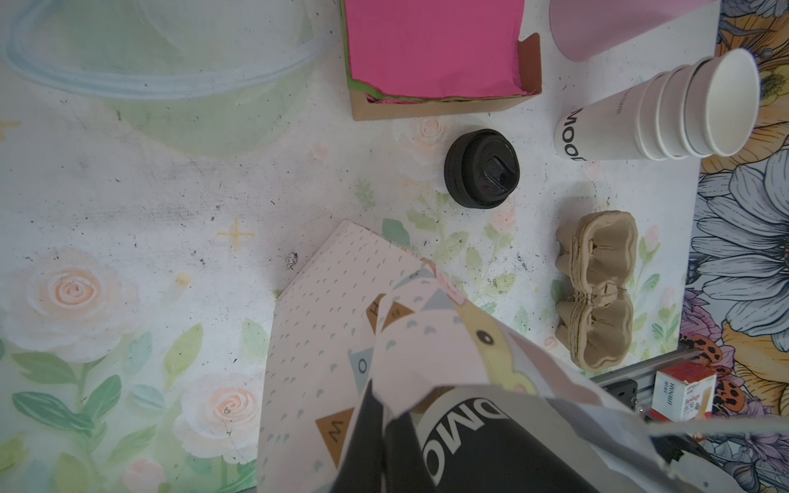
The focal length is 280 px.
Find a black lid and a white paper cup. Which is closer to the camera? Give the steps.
Black lid: at (481, 165), depth ~ 32.1 cm
White paper cup: at (675, 93), depth ~ 26.9 cm
Depths: 26.9 < 32.1
Closer to the camera: white paper cup
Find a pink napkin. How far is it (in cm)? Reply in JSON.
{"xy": [425, 48], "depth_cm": 27.8}
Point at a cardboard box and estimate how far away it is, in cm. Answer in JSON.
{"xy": [365, 110], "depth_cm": 27.4}
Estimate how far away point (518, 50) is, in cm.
32.4
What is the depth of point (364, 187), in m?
0.317
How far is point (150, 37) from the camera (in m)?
0.240
